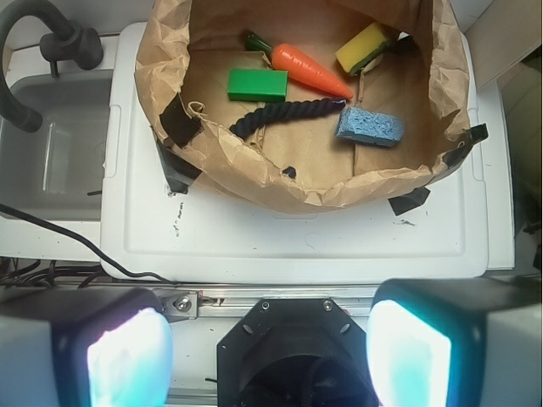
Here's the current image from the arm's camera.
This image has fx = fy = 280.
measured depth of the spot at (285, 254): 28.2 cm
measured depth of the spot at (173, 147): 18.9 cm
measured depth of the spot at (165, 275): 28.4 cm
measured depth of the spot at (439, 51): 19.3 cm
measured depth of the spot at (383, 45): 25.8 cm
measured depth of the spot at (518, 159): 28.3 cm
